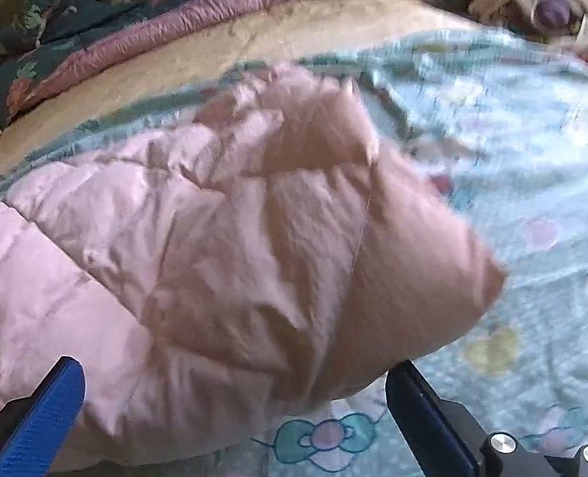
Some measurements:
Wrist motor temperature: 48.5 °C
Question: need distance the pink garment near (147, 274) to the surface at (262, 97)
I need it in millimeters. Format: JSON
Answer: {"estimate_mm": 153}

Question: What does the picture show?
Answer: A puffy, quilted pink fabric item lies on a light blue patterned cloth, with dark and blue gripper fingers at the lower edge.

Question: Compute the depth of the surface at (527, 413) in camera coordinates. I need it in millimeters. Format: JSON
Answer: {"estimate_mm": 151}

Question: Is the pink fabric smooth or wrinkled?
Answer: It is puffy and wrinkled.

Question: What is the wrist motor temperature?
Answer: 48.5 °C

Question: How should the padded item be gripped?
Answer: Gently, by pinching a fabric edge.

